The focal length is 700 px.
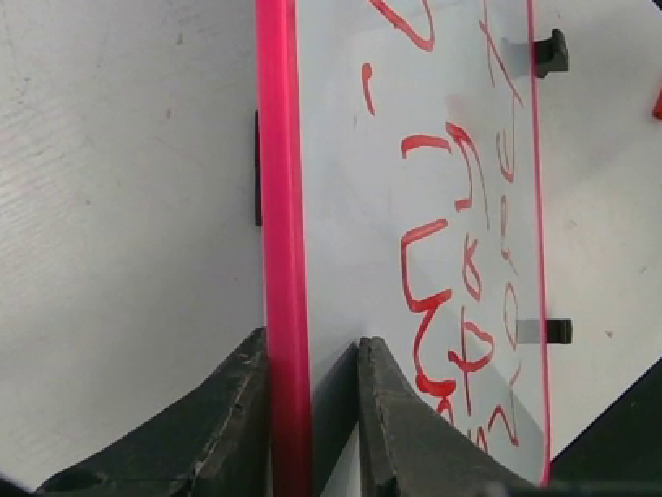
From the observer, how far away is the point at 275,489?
12.5 centimetres

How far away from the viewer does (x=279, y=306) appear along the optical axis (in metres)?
0.126

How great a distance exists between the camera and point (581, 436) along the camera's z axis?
0.409m

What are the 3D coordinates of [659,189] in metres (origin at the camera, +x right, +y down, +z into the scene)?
(0.212, -0.038, 0.448)

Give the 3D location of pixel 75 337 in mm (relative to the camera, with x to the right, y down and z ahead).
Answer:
(-104, 36, 286)

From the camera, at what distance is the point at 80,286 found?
0.947 ft

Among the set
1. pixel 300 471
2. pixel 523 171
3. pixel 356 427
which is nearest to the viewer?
pixel 300 471

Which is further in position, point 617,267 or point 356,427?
point 617,267

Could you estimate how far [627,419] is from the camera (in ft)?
1.395

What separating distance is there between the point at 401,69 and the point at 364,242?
5.4 centimetres

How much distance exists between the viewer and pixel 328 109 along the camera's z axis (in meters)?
0.141

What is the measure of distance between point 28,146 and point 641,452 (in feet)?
1.263

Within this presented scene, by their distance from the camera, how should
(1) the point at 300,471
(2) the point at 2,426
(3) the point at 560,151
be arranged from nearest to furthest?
(1) the point at 300,471 < (2) the point at 2,426 < (3) the point at 560,151

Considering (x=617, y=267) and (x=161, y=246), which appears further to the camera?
(x=617, y=267)

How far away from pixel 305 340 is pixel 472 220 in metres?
0.134

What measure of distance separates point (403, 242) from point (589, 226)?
0.277 m

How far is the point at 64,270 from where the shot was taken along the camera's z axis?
286mm

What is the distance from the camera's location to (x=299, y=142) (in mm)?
129

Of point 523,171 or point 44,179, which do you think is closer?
point 44,179

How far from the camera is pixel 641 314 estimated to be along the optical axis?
43.7 cm

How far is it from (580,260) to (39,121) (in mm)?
301

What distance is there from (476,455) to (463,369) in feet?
0.480

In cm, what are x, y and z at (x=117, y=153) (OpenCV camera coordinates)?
(-9.0, -4.0, 29.9)
